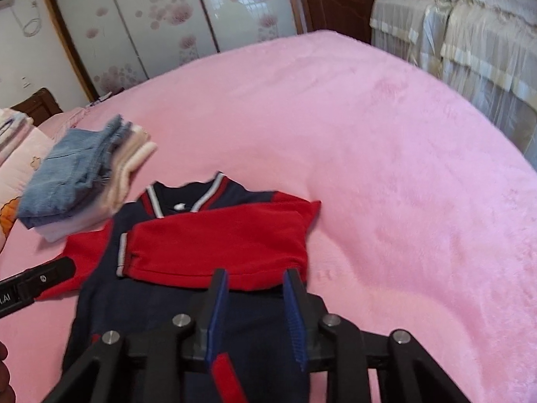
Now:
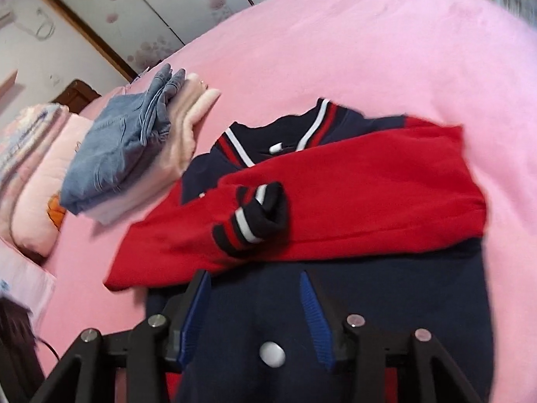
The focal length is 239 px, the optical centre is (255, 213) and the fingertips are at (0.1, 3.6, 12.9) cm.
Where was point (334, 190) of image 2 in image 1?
[205, 243]
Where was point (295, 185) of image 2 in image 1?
[182, 237]
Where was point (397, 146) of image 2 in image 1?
[256, 216]
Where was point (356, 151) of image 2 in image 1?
[226, 217]
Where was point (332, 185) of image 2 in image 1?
[205, 240]
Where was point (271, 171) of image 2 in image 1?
[169, 225]
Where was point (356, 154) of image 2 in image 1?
[226, 219]
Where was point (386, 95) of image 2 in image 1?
[272, 171]
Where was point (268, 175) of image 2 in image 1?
[167, 227]
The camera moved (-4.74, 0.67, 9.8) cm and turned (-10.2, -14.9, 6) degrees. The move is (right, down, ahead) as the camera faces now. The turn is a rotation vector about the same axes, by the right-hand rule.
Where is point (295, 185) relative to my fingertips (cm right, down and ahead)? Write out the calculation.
In image 1: (182, 237)
Lens distortion: too large to triangulate
Depth ≈ 19.9 cm
Right of the camera = (x - centre x) × depth / focal length = (295 - 255) × 19.9 / 239 = 3.3 cm
Down from the camera = (y - centre y) × depth / focal length = (185 - 213) × 19.9 / 239 = -2.3 cm
From the fingertips = (right, down, depth) - fingertips = (3.3, -2.3, 19.9) - (0.1, 3.6, 12.9) = (3.2, -5.9, 7.0) cm
Between the fingers? no
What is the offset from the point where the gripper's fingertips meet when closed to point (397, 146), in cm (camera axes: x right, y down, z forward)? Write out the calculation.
In image 1: (256, 216)
Lens distortion: too large to triangulate
Depth ≈ 16.3 cm
Right of the camera ≈ 11.4 cm
Down from the camera ≈ -5.4 cm
From the fingertips = (right, down, depth) - fingertips = (11.4, -5.4, 16.3) - (0.1, 3.6, 12.9) = (11.3, -9.0, 3.4) cm
Between the fingers? no
